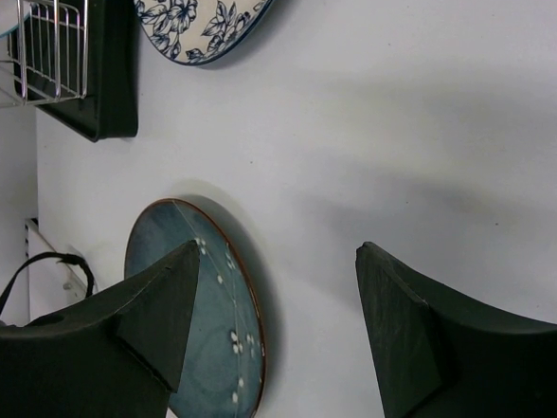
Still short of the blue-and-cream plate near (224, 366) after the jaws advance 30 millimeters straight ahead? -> no
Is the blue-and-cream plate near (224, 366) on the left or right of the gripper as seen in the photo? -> left
